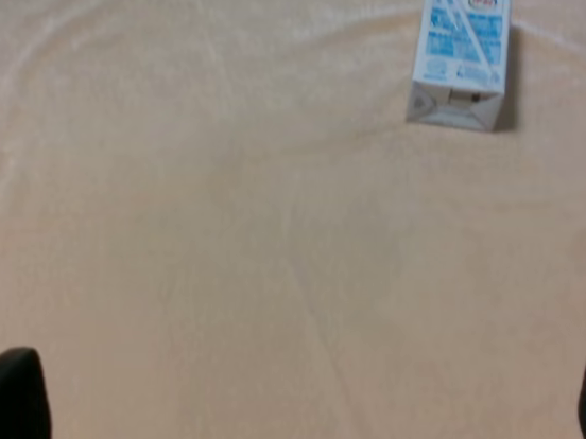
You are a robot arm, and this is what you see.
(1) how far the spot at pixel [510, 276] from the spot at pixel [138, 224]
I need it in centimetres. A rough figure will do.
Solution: The direct distance between the spot at pixel [510, 276] and the spot at pixel [138, 224] works out to 24 centimetres.
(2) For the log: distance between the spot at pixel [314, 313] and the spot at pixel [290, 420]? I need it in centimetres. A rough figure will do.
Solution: Taking depth into account, the spot at pixel [314, 313] and the spot at pixel [290, 420] are 7 centimetres apart.
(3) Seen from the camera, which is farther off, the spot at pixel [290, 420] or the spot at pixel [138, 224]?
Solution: Seen from the camera, of the spot at pixel [290, 420] and the spot at pixel [138, 224] the further one is the spot at pixel [138, 224].
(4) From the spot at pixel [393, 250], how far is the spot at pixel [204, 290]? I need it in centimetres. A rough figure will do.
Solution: Straight-line distance, the spot at pixel [393, 250] to the spot at pixel [204, 290]: 12 centimetres.
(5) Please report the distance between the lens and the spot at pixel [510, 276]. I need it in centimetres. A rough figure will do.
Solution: The spot at pixel [510, 276] has a depth from the camera of 40 centimetres.
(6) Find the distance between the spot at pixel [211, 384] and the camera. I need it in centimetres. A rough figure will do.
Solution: Along the camera's viewing axis, the spot at pixel [211, 384] is 36 centimetres out.
